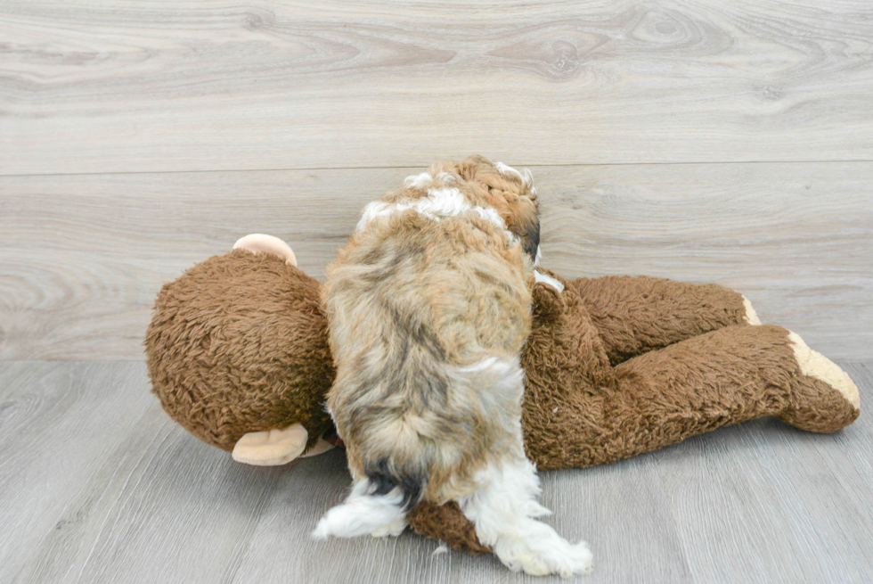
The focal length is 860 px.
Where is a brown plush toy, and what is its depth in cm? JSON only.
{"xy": [567, 358], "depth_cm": 63.8}
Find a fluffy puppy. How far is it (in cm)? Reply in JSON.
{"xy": [442, 360], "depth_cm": 54.2}
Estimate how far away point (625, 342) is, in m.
0.713
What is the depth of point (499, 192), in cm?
64.2
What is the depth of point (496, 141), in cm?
73.8
